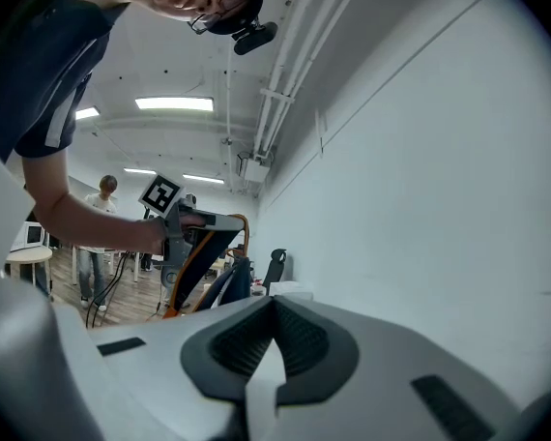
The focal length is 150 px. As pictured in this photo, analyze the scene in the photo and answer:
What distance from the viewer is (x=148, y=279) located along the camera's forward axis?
8.846 ft

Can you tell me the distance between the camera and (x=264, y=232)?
140.08 inches

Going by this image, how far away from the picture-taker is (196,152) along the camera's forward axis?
3.507 metres

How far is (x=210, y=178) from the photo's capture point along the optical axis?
12.411 ft

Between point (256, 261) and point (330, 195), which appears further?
point (256, 261)

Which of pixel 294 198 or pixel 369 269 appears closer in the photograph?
pixel 369 269

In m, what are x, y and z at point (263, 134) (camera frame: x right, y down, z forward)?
(-0.206, -1.482, 2.339)

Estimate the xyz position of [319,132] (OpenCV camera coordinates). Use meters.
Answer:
(0.440, -0.891, 1.323)

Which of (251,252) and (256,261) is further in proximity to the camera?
(251,252)

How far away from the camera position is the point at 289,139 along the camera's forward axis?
95.48 inches

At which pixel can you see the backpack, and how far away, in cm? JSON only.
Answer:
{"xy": [204, 270], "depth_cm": 25.4}

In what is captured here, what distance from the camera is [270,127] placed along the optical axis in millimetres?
1875

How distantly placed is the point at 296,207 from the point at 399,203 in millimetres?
1285

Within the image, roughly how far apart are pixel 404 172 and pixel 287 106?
1.508 m

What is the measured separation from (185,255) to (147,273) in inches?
177.22

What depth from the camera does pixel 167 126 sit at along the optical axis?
8.166ft

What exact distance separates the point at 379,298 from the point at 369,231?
1.105 feet

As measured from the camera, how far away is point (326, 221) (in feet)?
3.650
